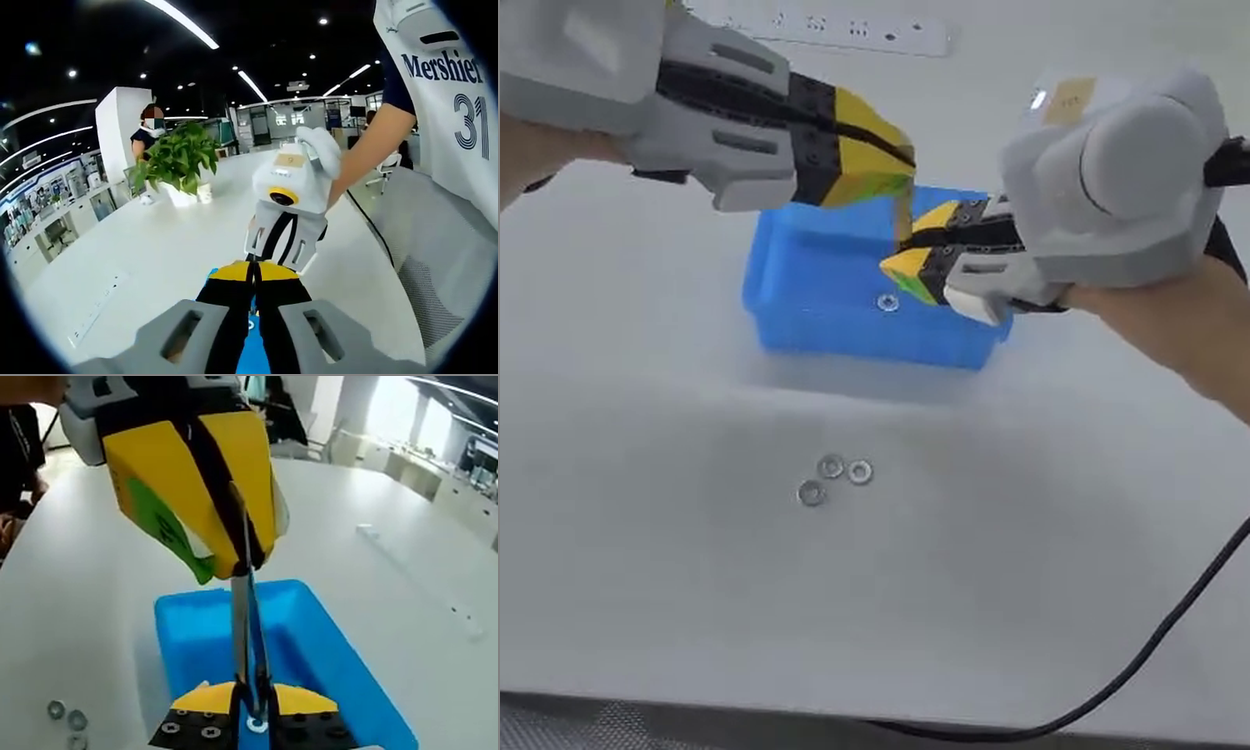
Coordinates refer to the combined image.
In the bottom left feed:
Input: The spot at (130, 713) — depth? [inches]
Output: 5.9 in
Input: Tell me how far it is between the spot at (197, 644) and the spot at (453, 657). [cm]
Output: 28.9 cm
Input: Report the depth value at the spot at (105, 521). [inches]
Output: 13.7 in
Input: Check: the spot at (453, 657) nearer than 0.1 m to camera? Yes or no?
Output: No
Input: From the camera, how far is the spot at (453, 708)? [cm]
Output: 17.2 cm
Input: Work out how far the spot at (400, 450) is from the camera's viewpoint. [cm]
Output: 260.1 cm
